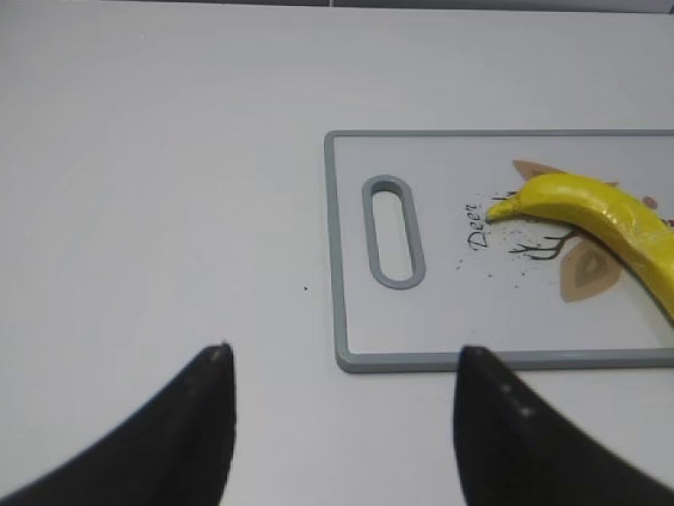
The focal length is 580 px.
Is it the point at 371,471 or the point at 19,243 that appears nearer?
the point at 371,471

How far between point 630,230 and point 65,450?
389mm

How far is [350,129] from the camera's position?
20.50 inches

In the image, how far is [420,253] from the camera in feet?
1.414

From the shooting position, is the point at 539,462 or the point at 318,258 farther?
the point at 318,258

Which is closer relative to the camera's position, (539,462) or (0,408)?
(539,462)

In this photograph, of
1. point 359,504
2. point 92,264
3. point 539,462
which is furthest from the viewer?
point 92,264

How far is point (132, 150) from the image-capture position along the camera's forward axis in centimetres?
49.7

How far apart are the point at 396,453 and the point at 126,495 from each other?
11.57 inches

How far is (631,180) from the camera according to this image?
1.594 ft

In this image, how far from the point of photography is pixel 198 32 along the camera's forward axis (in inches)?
24.12

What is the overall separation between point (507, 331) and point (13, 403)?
31.0cm

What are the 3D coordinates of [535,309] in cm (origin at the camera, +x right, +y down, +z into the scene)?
(13.6, 3.8, 40.3)

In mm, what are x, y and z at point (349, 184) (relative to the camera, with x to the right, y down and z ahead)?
(10, -56, 475)

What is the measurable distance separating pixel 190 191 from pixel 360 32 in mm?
278

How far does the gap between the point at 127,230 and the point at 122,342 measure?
0.097m

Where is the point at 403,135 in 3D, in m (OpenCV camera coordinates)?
(0.059, -0.104, 0.515)

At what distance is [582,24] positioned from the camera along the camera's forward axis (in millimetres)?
641

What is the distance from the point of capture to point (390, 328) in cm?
39.1

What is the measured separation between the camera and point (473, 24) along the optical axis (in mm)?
635

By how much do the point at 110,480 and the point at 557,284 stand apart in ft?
1.277

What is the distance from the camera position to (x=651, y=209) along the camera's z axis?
46.5cm

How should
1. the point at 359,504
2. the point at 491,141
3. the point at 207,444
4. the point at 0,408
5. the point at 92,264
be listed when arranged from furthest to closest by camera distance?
the point at 491,141 → the point at 92,264 → the point at 0,408 → the point at 359,504 → the point at 207,444
